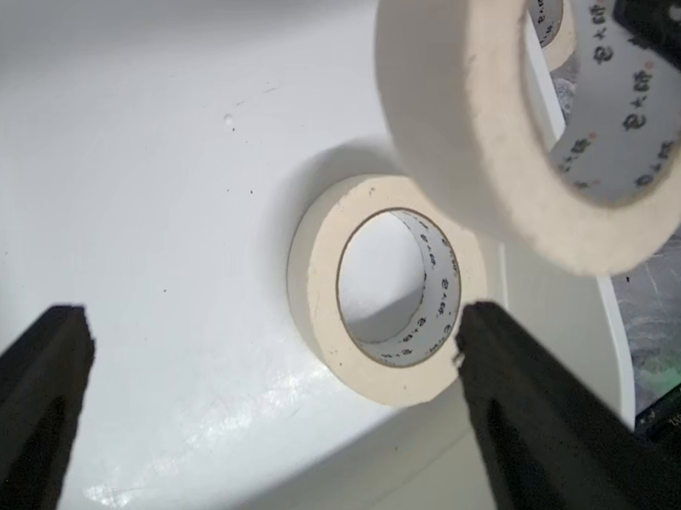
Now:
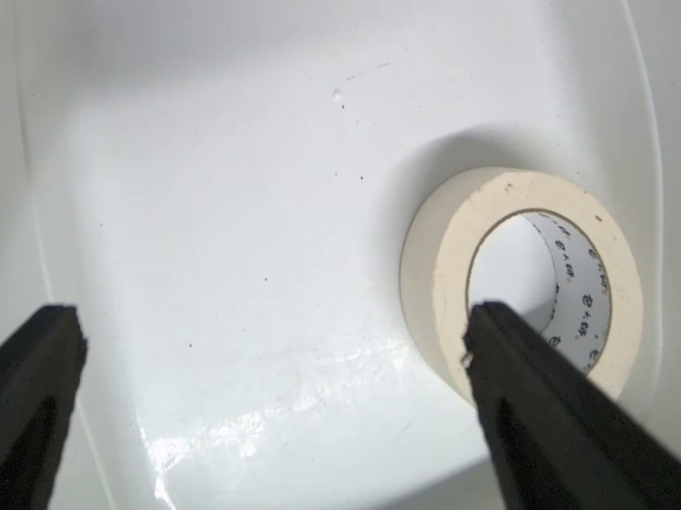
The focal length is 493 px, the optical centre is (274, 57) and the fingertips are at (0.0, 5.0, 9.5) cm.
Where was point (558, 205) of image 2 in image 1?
[414, 203]
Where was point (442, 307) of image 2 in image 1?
[316, 300]
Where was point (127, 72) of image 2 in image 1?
[27, 105]
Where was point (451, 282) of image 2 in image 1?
[323, 277]
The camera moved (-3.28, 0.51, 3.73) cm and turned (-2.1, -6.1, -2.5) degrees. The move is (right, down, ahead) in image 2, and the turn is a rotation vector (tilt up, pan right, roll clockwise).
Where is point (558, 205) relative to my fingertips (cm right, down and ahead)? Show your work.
Same point in image 1: (414, 203)
Lens distortion: small
With the camera's turn undone = (414, 203) rotated by (2.1, 6.1, 2.5) degrees = (464, 196)
Disparity in x = 464 - 558 = -94 px
Pixels from centre = 464 - 274 = 190 px
Depth = (focal length × move right - pixels from centre × move ahead) / disparity = (493 × (-3.28) - 190 × 3.73) / (-94) = (-1617.04 - 708.7) / (-94) = -2325.74 / (-94) = 24.7 cm
Right of the camera ≈ 14.2 cm
Down from the camera ≈ 7.0 cm
Offset = (right, down, depth) - fingertips = (14.2, 7.0, 24.7) - (0.0, 5.0, 9.5) = (14.2, 2.0, 15.2) cm
If I closed now, would that point be between the fingertips? no
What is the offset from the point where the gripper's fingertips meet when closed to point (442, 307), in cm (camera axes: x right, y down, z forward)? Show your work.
Same point in image 1: (316, 300)
Lens distortion: small
With the camera's turn undone = (316, 300) rotated by (2.1, 6.1, 2.5) degrees = (358, 284)
Disparity in x = 358 - 442 = -84 px
Pixels from centre = 358 - 274 = 84 px
Depth = (focal length × move right - pixels from centre × move ahead) / disparity = (493 × (-3.28) - 84 × 3.73) / (-84) = (-1617.04 - 313.32) / (-84) = -1930.36 / (-84) = 23.0 cm
Right of the camera ≈ 7.9 cm
Down from the camera ≈ 11.0 cm
Offset = (right, down, depth) - fingertips = (7.9, 11.0, 23.0) - (0.0, 5.0, 9.5) = (7.9, 6.0, 13.5) cm
If I closed now, would that point be between the fingertips? no
